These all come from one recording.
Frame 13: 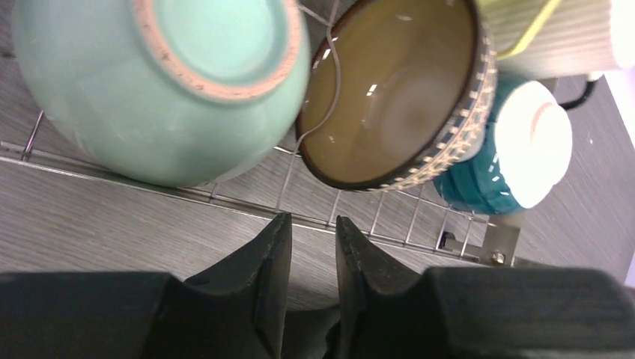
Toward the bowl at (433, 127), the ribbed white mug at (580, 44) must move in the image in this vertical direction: down.
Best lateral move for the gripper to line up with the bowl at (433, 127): right.
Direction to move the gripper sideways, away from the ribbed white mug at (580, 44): left.
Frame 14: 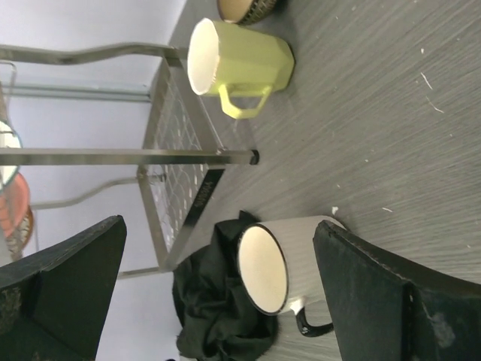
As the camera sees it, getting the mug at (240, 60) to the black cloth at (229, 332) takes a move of 0.011 m to the left, 0.335 m down and 0.095 m forward.
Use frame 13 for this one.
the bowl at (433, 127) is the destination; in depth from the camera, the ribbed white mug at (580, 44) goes closer
